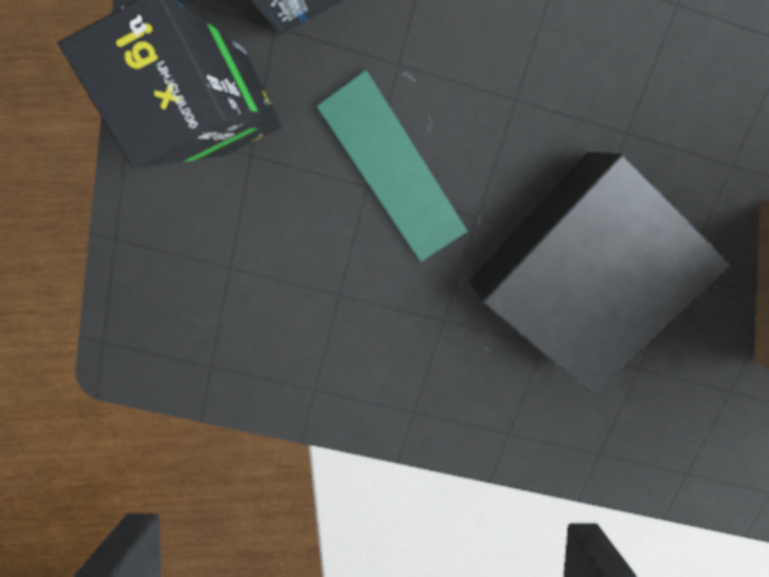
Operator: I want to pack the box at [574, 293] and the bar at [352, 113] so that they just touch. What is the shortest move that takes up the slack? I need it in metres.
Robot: 0.02 meters
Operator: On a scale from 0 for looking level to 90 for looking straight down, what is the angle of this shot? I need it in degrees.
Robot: 73 deg
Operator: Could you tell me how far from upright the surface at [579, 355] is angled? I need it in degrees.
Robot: 90 deg
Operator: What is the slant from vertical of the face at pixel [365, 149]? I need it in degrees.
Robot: 90 deg
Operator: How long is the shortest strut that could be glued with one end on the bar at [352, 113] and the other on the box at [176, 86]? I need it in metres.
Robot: 0.02 meters
